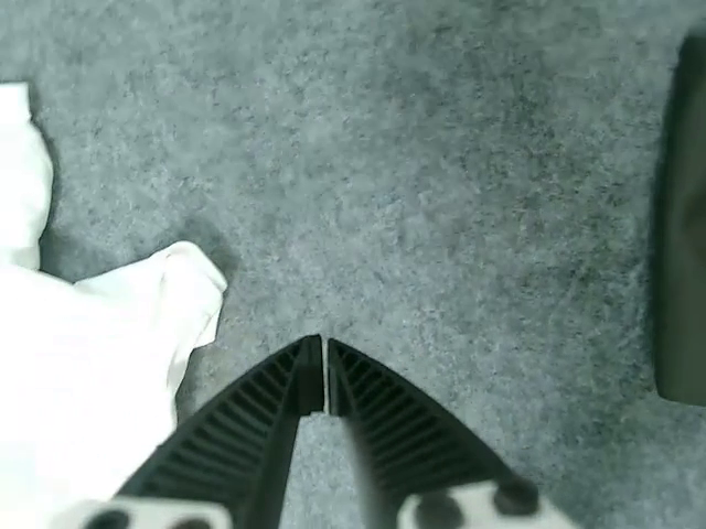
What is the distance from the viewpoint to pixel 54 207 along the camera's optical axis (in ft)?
0.85

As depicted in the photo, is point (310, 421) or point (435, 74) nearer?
point (435, 74)

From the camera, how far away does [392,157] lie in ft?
0.79

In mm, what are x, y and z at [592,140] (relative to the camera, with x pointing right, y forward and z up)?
(111, 230, 57)

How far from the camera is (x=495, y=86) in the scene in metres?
0.23

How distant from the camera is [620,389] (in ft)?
0.81

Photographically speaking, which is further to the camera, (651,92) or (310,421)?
(310,421)

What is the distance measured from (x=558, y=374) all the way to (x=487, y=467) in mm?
184

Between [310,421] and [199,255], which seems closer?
[199,255]

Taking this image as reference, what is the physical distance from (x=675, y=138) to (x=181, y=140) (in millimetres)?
232

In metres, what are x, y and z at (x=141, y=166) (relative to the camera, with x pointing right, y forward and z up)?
(-0.105, 0.251, 0.049)

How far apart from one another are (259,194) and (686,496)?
0.870 feet

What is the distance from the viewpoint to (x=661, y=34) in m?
0.22

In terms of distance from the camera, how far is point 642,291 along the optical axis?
9.40 inches

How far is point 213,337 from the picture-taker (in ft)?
0.86

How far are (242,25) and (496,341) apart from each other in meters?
0.20

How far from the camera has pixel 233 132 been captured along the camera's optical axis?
24.4 cm
